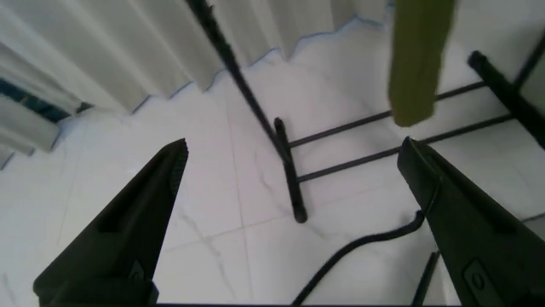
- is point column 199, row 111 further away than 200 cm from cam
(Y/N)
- N.
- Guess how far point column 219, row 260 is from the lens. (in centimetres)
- 87.4 cm.
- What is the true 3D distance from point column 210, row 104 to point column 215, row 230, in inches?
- 22.7 in.
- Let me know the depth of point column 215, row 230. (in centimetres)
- 93.1 cm.
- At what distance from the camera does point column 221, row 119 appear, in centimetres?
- 117.3 cm.
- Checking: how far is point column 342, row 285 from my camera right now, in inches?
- 29.1 in.
